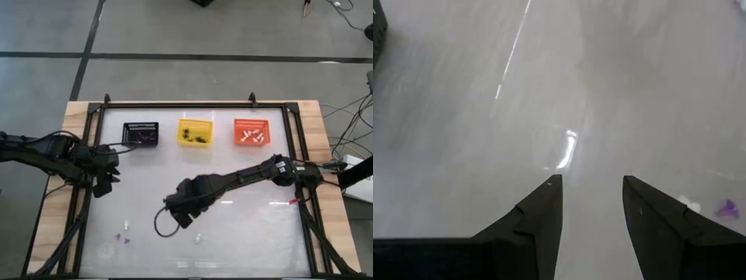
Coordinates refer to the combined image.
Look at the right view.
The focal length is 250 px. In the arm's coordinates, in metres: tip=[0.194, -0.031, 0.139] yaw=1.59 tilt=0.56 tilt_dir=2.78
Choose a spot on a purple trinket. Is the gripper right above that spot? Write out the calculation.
Purple trinket: pixel (726, 209)
Going straight down, the gripper lands at: (549, 185)
Gap right in the image ≈ 0.206 m
Gap up in the image ≈ -0.029 m
Image right, in the arm's axes = (cos(yaw), sin(yaw)) = (cos(1.59), sin(1.59)) = (-0.019, 1.000)
Image up, in the arm's axes = (-sin(yaw), cos(yaw)) = (-1.000, -0.019)
Move = gap right · image right + gap up · image up = 0.206 · (-0.019, 1.000) + (-0.029) · (-1.000, -0.019) = (0.025, 0.207) m
New position = tip + move = (0.194, -0.031) + (0.025, 0.207) = (0.219, 0.176) m
Length of the move = √(0.025² + 0.207²) = 0.209 m
Lined up (within 0.02 m)? 0.209 ≥ 0.02, so no
